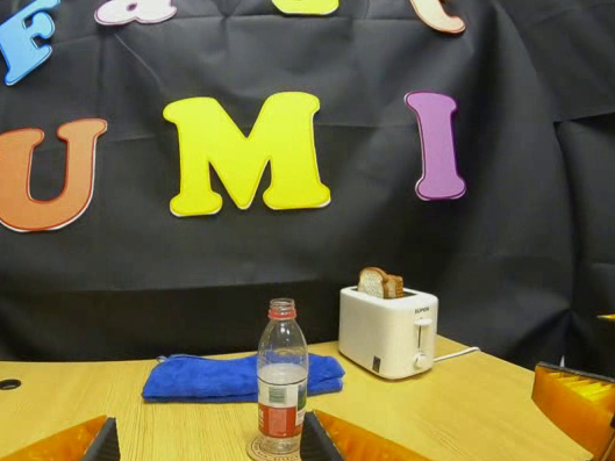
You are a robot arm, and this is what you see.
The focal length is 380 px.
Say the depth of the white toaster located at (388, 330). Answer in centimeters. Answer: 59.2 cm
Say the depth of pixel (385, 355). Answer in centimeters. Answer: 59.4 cm
Say the depth of pixel (251, 376). Answer in centimeters. Answer: 56.1 cm
Say the depth of the round coaster located at (276, 451). Answer in centimeters. Answer: 36.1 cm
Say the depth of pixel (278, 280). Answer in centimeters. Answer: 74.8 cm
